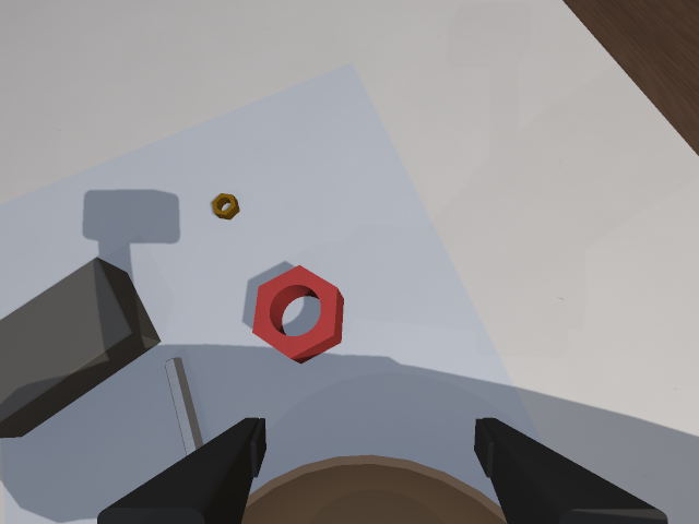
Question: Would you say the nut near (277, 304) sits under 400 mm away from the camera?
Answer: yes

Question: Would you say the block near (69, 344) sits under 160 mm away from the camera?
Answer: no

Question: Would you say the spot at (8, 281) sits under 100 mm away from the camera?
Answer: no

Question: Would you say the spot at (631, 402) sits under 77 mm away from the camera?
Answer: no

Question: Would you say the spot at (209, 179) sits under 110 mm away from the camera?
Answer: no

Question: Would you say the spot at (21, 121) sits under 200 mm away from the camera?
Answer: no

